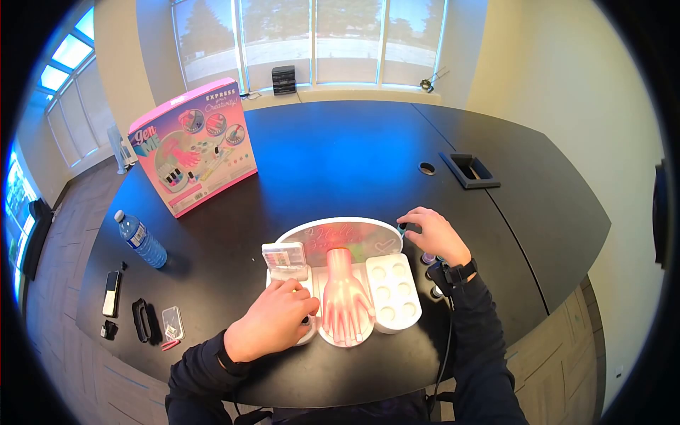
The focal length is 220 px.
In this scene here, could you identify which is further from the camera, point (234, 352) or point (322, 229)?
point (322, 229)

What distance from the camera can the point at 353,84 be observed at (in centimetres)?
238.3

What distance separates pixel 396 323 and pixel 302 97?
2.462 meters

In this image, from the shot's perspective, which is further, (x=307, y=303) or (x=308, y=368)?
(x=308, y=368)

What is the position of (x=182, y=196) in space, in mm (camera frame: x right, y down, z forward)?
(-440, -49, 505)

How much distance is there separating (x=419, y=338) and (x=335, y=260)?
0.776 ft

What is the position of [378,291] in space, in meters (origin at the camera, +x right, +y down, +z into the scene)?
(0.077, 0.146, 0.390)

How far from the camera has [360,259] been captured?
17.20 inches

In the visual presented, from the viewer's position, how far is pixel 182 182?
0.482 meters

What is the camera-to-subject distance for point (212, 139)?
18.92 inches

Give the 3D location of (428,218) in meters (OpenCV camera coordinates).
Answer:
(0.171, 0.008, 0.390)

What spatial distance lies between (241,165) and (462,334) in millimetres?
689

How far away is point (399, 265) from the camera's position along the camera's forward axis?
0.422 metres

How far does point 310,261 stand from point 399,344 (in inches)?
9.88

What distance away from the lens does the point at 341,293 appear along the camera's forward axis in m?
0.359

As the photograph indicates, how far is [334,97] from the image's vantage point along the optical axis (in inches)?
89.30

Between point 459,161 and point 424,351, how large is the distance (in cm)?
74.7

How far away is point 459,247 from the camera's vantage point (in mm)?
341

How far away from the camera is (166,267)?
0.430 meters

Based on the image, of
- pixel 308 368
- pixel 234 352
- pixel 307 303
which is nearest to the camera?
pixel 234 352

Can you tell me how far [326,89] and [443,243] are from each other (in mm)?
2494

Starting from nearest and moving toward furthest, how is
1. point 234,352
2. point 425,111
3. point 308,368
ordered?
point 234,352
point 308,368
point 425,111

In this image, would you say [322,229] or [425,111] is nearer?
[322,229]
